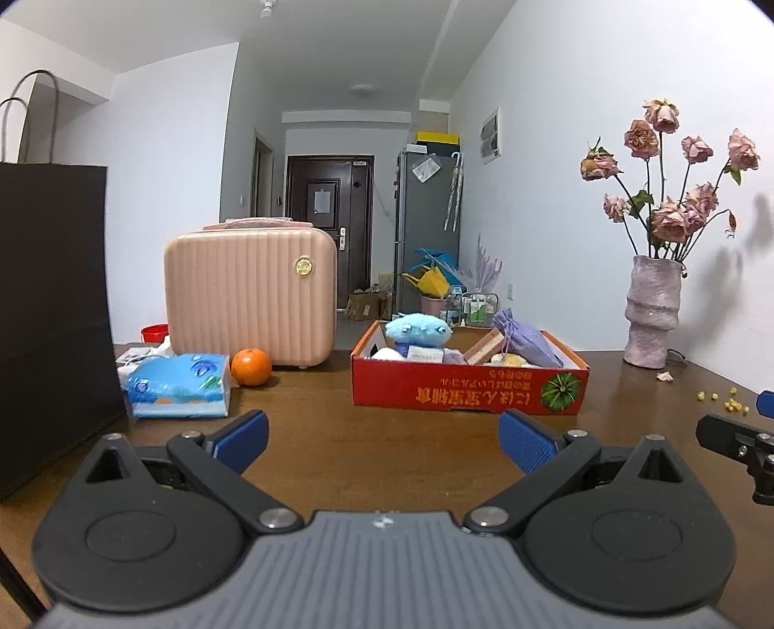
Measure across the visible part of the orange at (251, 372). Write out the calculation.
Real span ≈ 5.9 cm
Edge pixels: (251, 348), (251, 387)
Span in the image = 387 - 348 = 39 px
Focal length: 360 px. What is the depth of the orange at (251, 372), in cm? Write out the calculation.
Depth = focal length * real span / span in the image = 360 * 5.9 / 39 = 54.5 cm
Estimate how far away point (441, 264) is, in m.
2.653
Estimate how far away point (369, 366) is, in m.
0.468
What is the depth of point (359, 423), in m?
0.433
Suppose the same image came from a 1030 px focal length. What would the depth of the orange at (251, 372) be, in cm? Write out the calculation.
Depth = focal length * real span / span in the image = 1030 * 5.9 / 39 = 155.8 cm
